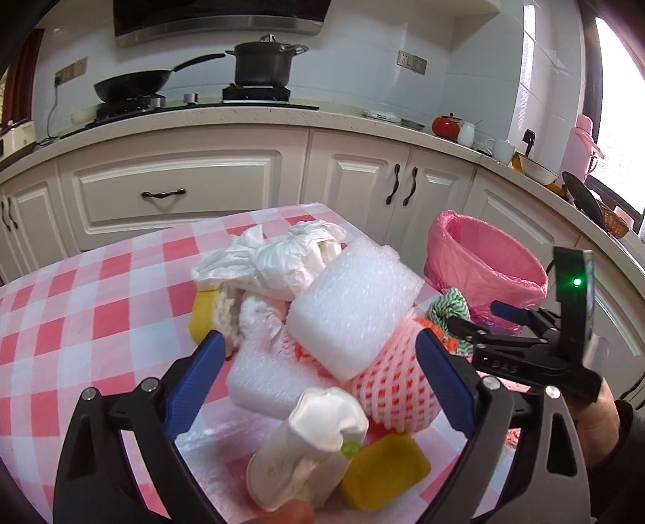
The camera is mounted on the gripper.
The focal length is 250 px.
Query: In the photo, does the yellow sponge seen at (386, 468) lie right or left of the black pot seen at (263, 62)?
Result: Right
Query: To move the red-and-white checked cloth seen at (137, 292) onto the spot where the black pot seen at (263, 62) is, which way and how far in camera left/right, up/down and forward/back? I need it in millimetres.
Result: Right by 60 mm, up by 652 mm, forward by 299 mm
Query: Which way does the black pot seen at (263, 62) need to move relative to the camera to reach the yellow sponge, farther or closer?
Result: Closer
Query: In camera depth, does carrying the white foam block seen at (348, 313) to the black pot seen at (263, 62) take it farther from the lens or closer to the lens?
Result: Farther
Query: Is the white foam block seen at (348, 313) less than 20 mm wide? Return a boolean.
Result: False
